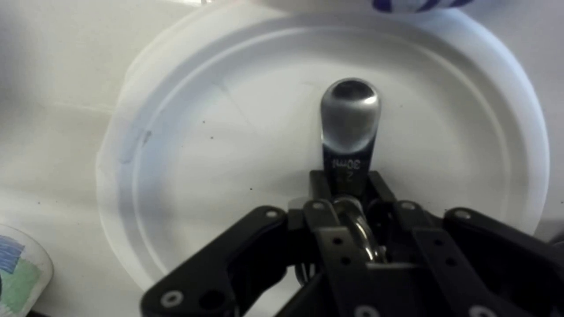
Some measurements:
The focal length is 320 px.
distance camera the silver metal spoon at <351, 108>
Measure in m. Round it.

0.15 meters

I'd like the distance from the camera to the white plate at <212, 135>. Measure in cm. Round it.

16 centimeters

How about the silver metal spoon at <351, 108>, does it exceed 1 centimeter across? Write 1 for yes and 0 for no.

1

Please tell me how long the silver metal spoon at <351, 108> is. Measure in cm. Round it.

6 centimeters

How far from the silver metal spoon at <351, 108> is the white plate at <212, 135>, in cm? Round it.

7 centimeters

